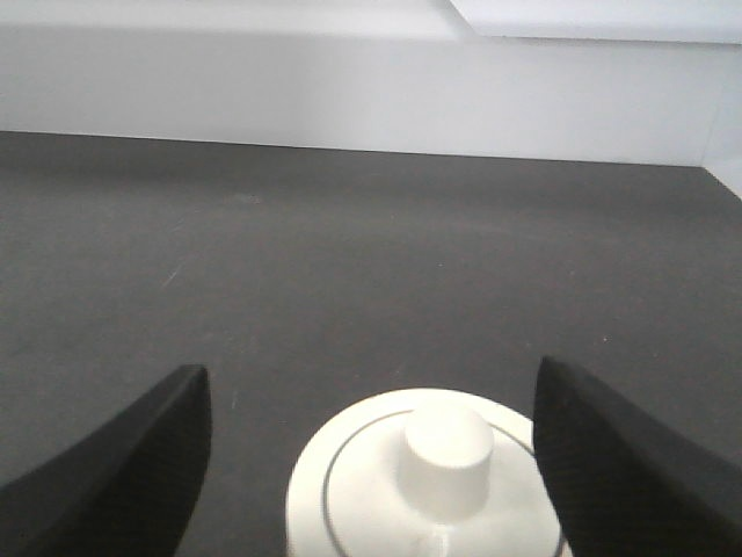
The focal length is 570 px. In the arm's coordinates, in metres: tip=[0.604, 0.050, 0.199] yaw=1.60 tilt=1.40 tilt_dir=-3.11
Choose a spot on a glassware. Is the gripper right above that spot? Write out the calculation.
Glassware: at (429, 489)
Where the gripper would land: (363, 528)
Offset right in the image ~ 0.016 m
Offset up in the image ~ 0.004 m
Image right, in the arm's axes = (cos(yaw), sin(yaw)) = (cos(1.60), sin(1.60)) = (-0.029, 1.000)
Image up, in the arm's axes = (-sin(yaw), cos(yaw)) = (-1.000, -0.029)
Move = offset right * image right + offset up * image up = 0.016 * (-0.029, 1.000) + 0.004 * (-1.000, -0.029) = (-0.004, 0.016) m
Target = tip + move = (0.604, 0.050) + (-0.004, 0.016) = (0.600, 0.066) m
Distance to move = sqrt((-0.004)**2 + 0.016**2) = 0.016 m
Lined up (within 0.02 m)? 0.016 < 0.02, so yes
